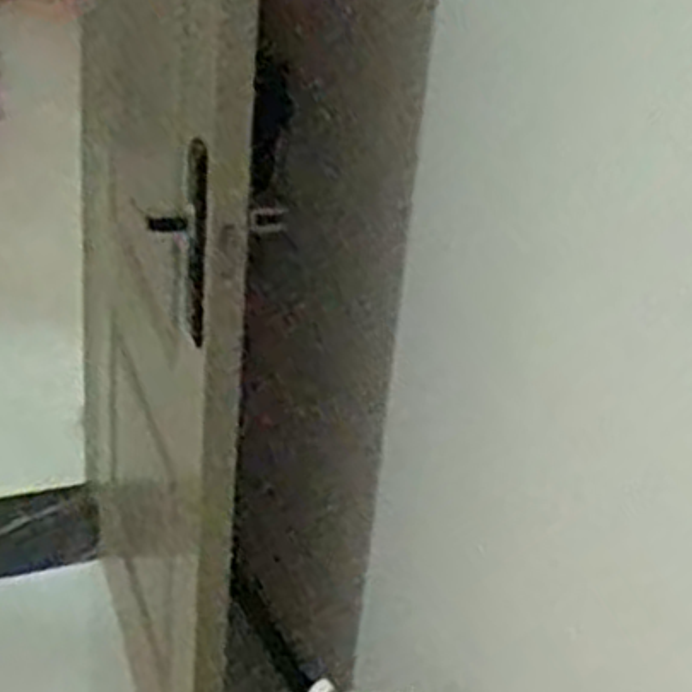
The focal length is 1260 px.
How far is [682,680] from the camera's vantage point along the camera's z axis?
1776 millimetres

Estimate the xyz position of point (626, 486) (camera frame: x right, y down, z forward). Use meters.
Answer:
(0.387, 0.193, 1.713)

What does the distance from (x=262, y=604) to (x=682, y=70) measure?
0.842 m

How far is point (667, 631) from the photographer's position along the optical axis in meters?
1.756

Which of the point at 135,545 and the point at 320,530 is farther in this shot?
the point at 135,545

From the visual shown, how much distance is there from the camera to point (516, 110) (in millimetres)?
1460

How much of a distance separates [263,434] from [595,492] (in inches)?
20.04

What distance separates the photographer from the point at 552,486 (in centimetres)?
175.0

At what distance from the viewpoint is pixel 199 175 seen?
1.157m

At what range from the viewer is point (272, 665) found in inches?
65.24

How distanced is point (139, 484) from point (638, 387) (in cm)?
75.4

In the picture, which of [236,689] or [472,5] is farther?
[236,689]

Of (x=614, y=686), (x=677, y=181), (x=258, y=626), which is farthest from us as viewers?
(x=614, y=686)

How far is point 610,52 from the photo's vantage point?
140.1cm

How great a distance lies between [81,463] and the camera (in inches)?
78.04

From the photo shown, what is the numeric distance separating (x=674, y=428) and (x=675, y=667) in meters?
0.378

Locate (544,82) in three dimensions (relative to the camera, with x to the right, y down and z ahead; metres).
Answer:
(0.225, -0.299, 1.432)

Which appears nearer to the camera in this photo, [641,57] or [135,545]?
[641,57]

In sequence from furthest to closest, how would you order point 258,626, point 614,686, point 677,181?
point 614,686
point 258,626
point 677,181

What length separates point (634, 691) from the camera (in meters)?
1.800

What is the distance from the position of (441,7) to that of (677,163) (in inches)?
13.33

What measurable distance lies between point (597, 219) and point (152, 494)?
0.754 meters

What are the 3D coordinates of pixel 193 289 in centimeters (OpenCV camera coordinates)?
(-15.2, -5.6, 129.8)
